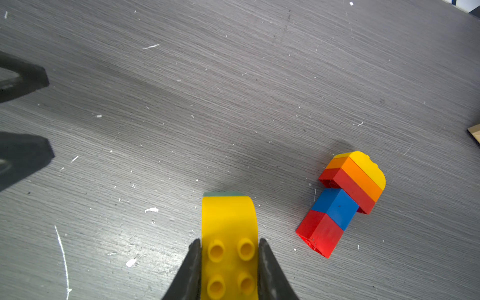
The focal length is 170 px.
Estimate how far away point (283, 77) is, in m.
0.259
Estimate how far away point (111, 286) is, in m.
0.194
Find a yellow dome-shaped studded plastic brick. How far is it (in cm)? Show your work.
Pixel: (362, 159)
Edges: (345, 153), (385, 179)
Size in the image = √((385 - 345)² + (179 - 153)²) = 48 px
Physical size ≈ 5.9 cm
Depth = focal length · physical size / size in the image = 170 · 5.9 / 48 = 20.9 cm
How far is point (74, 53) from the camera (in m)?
0.226
